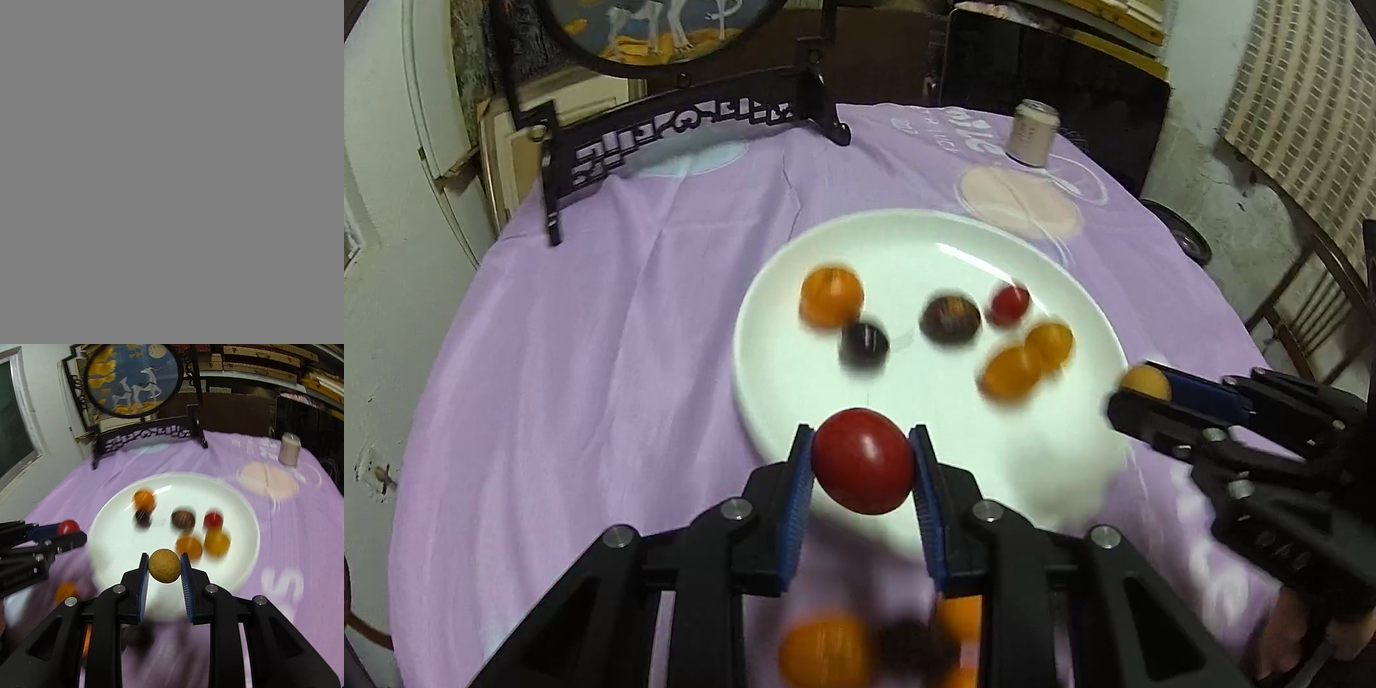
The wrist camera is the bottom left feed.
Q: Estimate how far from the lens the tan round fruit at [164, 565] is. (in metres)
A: approx. 0.105 metres
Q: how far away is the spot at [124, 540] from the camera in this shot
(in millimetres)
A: approx. 252 millimetres
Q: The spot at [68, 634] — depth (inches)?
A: approx. 1.6 inches
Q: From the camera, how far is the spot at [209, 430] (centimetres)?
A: approx. 103.7 centimetres
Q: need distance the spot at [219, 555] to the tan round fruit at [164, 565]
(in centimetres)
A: approx. 12.1 centimetres
